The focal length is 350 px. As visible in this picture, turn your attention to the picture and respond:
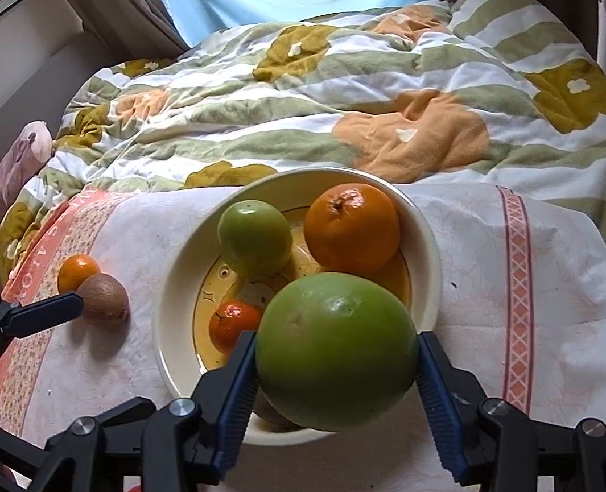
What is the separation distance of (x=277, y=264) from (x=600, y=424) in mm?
203

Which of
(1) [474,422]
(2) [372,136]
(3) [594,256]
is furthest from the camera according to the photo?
(2) [372,136]

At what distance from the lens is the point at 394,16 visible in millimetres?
821

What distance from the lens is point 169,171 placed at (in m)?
0.780

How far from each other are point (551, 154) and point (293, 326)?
20.60 inches

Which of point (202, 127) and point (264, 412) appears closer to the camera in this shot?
point (264, 412)

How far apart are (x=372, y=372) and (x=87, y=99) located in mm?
1536

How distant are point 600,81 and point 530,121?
0.747 feet

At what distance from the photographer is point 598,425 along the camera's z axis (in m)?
0.054

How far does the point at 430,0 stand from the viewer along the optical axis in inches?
35.24

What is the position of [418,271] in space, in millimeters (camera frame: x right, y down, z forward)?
(69, 15, 200)

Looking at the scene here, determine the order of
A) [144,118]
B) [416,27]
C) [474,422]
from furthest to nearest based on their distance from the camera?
[144,118], [416,27], [474,422]

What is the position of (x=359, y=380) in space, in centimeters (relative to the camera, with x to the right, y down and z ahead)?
(1.4, 3.5, 8.5)

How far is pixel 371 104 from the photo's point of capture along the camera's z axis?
63.6cm

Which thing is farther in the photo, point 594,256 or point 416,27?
point 416,27

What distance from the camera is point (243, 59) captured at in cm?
94.1

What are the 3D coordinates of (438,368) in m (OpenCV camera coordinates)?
(0.037, 0.034, 0.088)

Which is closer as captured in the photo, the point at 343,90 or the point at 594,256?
the point at 594,256

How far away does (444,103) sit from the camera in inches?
21.91

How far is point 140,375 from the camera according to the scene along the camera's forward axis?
25.1cm

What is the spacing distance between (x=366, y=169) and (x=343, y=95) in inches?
8.58

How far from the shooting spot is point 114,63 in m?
1.363

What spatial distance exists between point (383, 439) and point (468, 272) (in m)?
0.117
